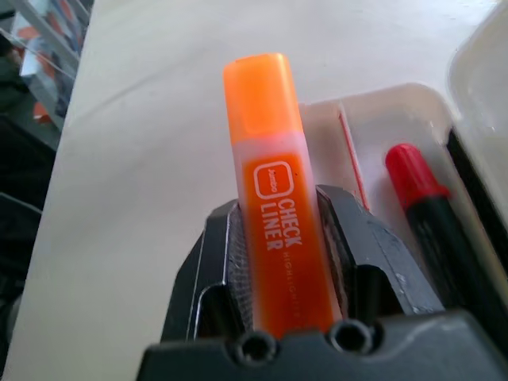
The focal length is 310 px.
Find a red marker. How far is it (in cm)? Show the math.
Pixel: (425, 210)
Opposite edges: (396, 145), (486, 329)
Apparent size = √((486 - 396)² + (329 - 145)²) = 205 px
True size ≈ 7.8 cm
Distance from the camera = focal length × true size / apparent size = 310 × 7.8 / 205 = 11.8 cm
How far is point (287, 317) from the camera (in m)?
0.086
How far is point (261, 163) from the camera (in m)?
0.095
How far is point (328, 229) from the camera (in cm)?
8.7
